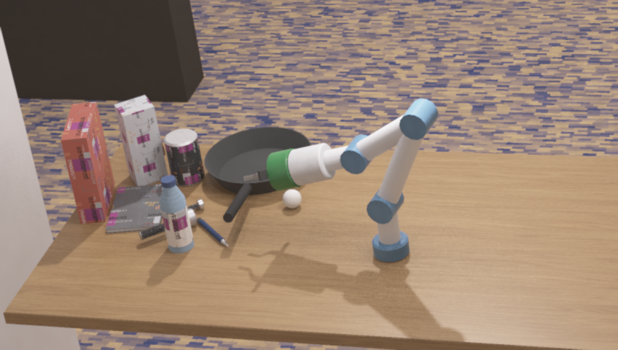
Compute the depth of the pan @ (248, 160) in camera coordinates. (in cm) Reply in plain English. Looks like 395 centimetres.
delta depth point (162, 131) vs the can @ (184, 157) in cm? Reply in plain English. Something like 199 centimetres.
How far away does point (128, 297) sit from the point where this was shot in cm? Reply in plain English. Looks like 356 centimetres.
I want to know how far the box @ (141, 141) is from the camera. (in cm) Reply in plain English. The depth is 387 centimetres.
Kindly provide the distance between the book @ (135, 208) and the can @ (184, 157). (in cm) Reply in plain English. Roughly 16 centimetres.
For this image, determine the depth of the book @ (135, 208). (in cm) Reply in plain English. Around 383 centimetres.
